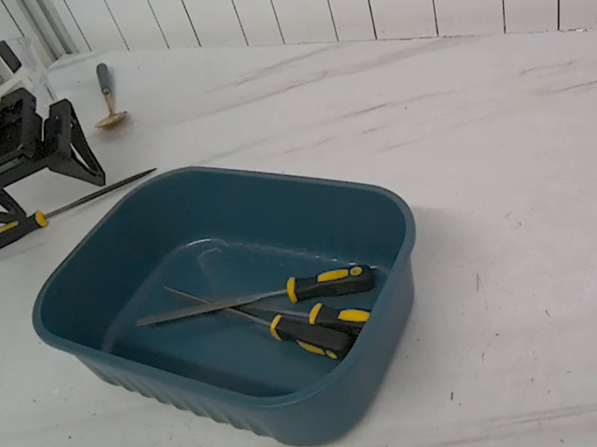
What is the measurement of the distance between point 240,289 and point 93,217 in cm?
21.7

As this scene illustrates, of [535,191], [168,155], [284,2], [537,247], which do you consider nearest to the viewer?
[537,247]

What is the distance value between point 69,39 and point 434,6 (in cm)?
56.5

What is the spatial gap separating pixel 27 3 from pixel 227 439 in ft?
2.496

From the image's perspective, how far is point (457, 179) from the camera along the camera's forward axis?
474 millimetres

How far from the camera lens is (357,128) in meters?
0.574

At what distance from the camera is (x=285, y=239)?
46.2 cm

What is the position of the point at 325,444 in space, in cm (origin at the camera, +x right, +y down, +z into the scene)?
(1.8, 12.3, 34.4)

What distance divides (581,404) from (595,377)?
2.0 centimetres

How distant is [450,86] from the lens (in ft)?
1.896

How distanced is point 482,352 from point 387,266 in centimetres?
9.3

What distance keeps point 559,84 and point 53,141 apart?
0.450m

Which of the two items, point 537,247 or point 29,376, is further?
point 29,376

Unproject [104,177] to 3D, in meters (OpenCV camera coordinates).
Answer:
(-0.185, -0.041, 0.616)

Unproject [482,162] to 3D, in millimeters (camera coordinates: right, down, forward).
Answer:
(157, -47, 480)

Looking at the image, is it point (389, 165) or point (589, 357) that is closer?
point (589, 357)

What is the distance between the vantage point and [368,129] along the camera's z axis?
0.568 meters

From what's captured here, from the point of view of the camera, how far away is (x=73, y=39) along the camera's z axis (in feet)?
3.086

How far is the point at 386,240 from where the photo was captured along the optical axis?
1.323ft

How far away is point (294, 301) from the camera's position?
16.61 inches

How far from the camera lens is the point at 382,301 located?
318mm

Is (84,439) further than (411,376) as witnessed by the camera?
Yes

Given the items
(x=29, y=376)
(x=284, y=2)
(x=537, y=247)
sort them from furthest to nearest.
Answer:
(x=284, y=2), (x=29, y=376), (x=537, y=247)
